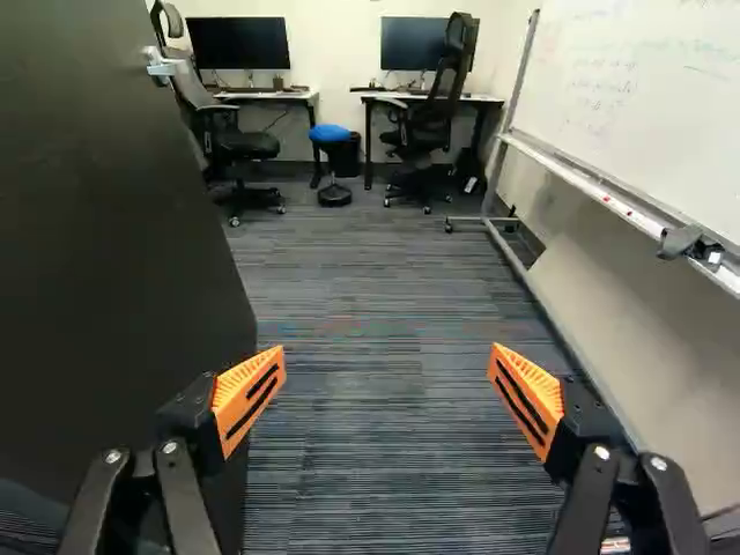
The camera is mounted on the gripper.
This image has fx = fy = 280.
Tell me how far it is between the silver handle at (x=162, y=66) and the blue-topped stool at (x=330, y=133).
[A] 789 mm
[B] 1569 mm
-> B
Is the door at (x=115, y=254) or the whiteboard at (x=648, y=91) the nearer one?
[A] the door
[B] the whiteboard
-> A
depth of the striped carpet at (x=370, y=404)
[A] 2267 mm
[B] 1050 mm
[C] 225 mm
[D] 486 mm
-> B
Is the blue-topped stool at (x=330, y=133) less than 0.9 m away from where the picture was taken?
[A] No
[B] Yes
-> A
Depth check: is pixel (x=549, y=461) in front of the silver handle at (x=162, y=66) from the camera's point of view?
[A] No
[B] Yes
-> B
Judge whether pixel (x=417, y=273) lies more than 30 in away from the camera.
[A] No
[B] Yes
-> B
